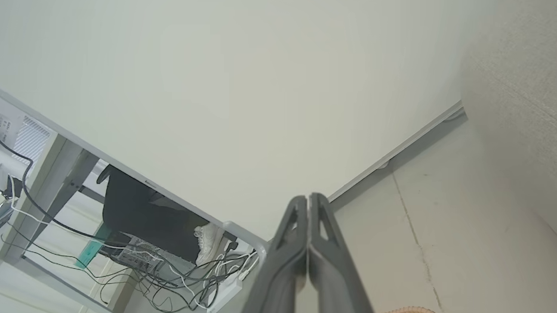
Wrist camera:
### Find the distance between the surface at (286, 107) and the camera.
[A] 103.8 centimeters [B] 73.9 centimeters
B

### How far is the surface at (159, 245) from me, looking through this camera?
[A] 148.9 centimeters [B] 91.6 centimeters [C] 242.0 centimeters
A

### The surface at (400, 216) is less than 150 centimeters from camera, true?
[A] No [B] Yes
B

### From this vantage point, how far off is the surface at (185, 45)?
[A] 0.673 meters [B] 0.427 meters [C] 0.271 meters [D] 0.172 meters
A

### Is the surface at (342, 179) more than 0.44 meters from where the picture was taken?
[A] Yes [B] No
A

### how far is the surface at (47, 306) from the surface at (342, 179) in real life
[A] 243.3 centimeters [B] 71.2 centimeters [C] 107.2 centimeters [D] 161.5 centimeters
A

